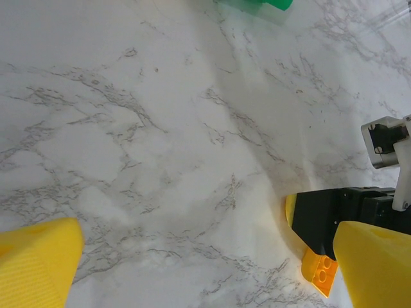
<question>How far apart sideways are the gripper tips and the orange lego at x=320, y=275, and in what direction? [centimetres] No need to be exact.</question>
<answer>right 12 centimetres</answer>
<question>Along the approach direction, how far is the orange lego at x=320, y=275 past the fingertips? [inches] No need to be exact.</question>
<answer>4 inches</answer>
